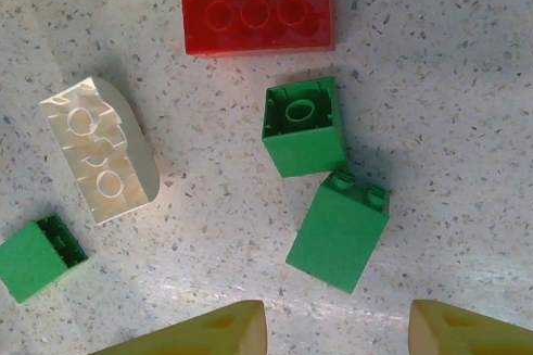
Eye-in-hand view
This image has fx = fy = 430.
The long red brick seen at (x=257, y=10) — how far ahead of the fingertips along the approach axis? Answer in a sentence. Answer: For the fingertips to be even with the long red brick seen at (x=257, y=10), the arm must advance 4.8 in.
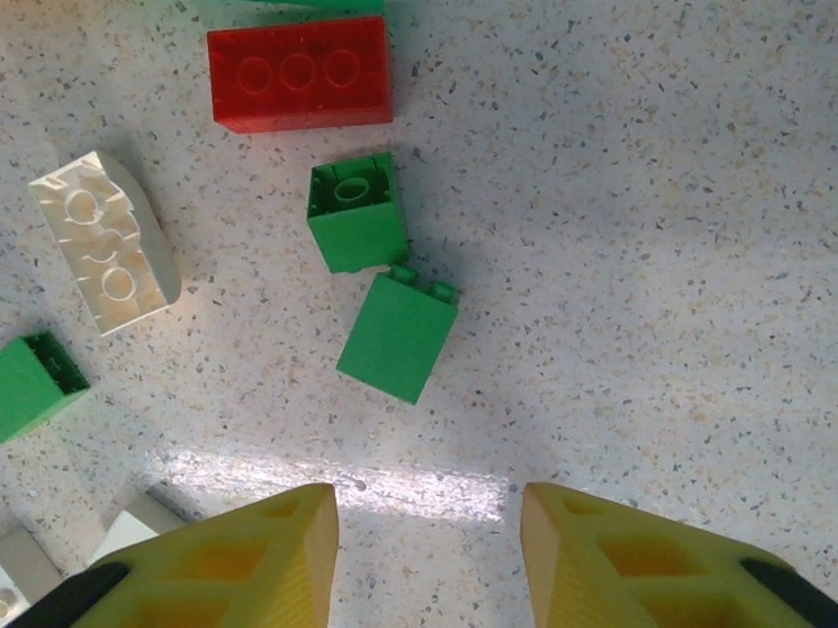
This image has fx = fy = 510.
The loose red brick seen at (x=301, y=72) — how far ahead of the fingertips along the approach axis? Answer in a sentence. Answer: For the fingertips to be even with the loose red brick seen at (x=301, y=72), the arm must advance 5.3 in.
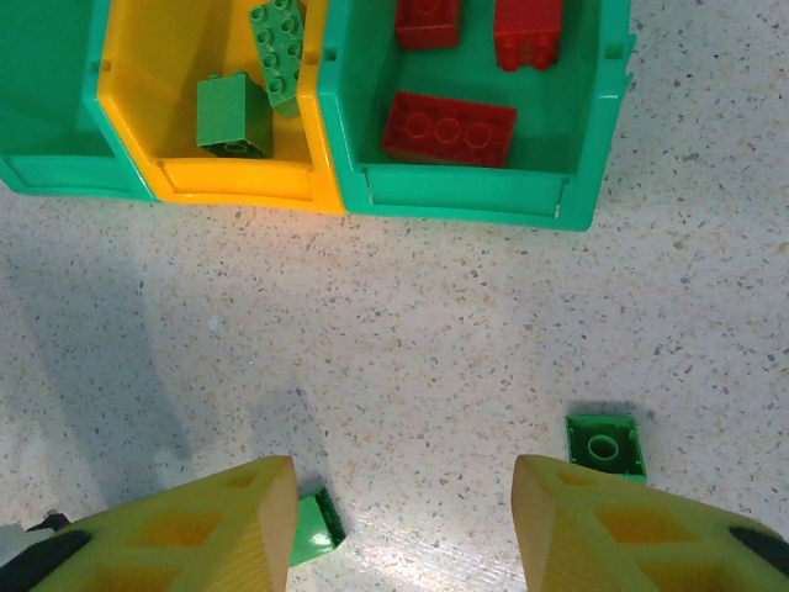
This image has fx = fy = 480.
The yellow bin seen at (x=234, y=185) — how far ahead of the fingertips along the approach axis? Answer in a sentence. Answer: For the fingertips to be even with the yellow bin seen at (x=234, y=185), the arm must advance 7.7 in.
